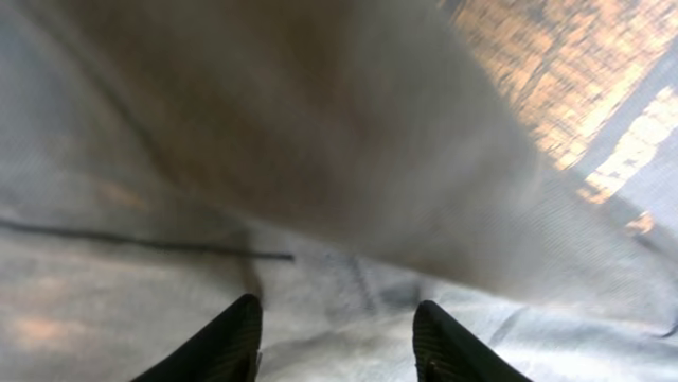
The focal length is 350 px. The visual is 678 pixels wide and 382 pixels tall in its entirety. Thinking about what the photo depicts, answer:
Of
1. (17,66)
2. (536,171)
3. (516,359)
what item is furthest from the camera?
(516,359)

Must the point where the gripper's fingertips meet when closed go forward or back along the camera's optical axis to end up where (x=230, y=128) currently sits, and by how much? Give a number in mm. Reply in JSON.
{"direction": "back", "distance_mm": 20}

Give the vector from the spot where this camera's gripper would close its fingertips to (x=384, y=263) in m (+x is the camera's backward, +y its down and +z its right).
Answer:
(-0.004, -0.013, 0.014)

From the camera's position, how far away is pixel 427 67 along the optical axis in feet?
0.24

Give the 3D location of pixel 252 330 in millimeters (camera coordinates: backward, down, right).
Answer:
(-88, 35, -22)

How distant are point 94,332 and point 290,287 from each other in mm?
60

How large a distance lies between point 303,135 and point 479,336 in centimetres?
9.9

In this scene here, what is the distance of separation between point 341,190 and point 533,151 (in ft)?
0.16

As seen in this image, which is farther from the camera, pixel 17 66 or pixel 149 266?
pixel 149 266

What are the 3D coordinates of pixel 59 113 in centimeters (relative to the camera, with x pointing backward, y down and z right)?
(-6.9, -1.6, -5.7)

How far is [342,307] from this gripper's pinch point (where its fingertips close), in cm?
1.1

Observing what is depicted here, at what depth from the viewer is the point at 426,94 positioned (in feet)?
0.25

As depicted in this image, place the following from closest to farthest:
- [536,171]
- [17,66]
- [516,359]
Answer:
[17,66]
[536,171]
[516,359]

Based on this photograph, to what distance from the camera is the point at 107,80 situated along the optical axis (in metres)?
0.07

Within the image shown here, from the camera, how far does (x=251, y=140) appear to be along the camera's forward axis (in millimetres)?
77

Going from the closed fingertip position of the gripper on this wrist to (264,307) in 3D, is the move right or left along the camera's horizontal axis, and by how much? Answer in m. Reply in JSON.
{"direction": "left", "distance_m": 0.022}

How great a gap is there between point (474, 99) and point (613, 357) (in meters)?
0.14

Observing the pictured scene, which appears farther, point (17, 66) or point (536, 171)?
point (536, 171)

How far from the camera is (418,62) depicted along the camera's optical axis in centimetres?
7.2

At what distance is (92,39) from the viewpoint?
0.207ft

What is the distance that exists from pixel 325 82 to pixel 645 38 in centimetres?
7.1

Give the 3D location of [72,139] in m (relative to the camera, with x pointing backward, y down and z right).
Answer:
(-0.072, -0.011, -0.057)

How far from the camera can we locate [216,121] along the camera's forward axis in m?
0.07

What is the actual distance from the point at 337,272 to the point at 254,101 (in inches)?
2.07

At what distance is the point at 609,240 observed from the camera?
10.6cm

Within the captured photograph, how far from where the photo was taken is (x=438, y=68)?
73mm

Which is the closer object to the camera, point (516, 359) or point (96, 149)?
point (96, 149)
